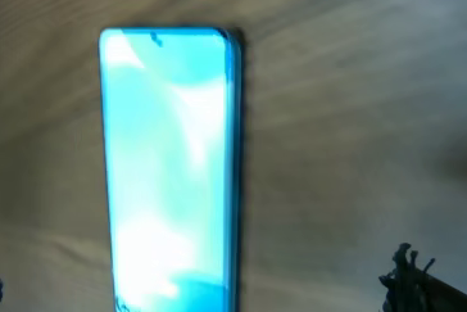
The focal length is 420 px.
The distance from the fingertips to the slim blue-screened phone at (171, 66) is 3.7 inches.
